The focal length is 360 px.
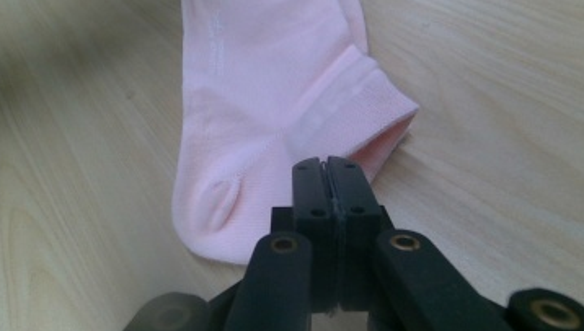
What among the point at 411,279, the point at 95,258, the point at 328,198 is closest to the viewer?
the point at 411,279

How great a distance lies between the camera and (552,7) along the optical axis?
15.6 centimetres

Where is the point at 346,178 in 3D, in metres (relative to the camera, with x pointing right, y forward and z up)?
(0.013, 0.088, -0.003)

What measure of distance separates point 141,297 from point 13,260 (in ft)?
0.245

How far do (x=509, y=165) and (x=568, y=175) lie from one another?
0.058 feet

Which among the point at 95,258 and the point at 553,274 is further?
the point at 95,258

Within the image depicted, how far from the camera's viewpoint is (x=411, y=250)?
0.067m

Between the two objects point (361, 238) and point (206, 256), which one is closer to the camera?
point (361, 238)

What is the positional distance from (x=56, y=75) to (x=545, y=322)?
0.275m

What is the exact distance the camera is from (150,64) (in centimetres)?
21.1

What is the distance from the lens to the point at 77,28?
0.840 feet

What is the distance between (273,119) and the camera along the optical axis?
15.8 cm

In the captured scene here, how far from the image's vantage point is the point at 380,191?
13.3cm

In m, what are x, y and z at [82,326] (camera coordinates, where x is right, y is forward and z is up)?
(-0.081, 0.137, -0.063)

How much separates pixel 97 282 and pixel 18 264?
4.7cm

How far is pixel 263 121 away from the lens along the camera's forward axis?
0.525 ft

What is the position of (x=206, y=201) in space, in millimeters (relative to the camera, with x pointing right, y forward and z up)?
(-33, 136, -14)

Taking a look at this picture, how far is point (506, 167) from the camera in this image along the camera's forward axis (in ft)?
0.413

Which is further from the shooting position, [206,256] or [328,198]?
[206,256]

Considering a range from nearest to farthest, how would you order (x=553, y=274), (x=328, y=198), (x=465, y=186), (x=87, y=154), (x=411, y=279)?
(x=411, y=279) < (x=328, y=198) < (x=553, y=274) < (x=465, y=186) < (x=87, y=154)

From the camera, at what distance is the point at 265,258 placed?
66 mm

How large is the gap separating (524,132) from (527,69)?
0.032 m

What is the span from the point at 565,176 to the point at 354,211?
0.091m
